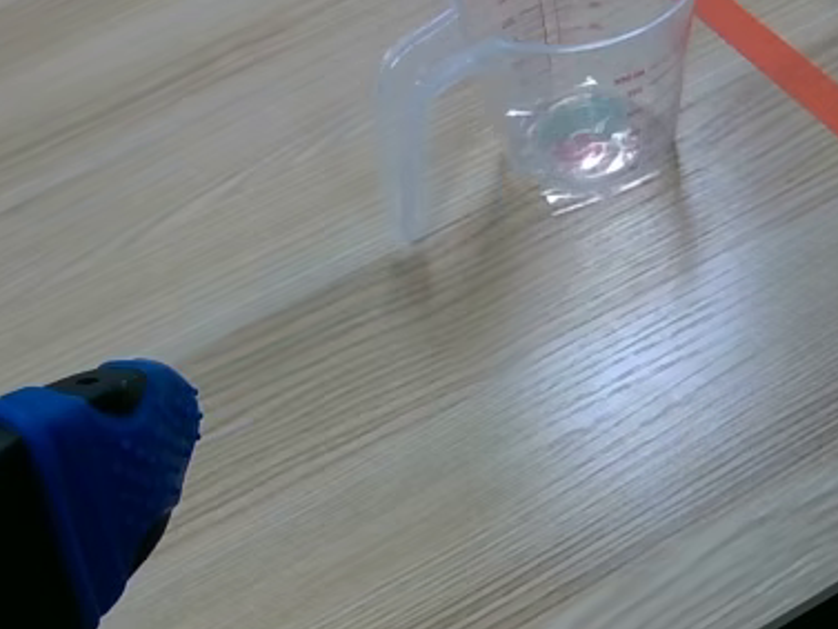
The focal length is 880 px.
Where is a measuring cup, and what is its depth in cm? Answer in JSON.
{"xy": [596, 107], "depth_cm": 32.1}
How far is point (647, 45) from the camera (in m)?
0.297
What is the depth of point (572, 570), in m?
0.283
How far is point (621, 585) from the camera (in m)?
0.277
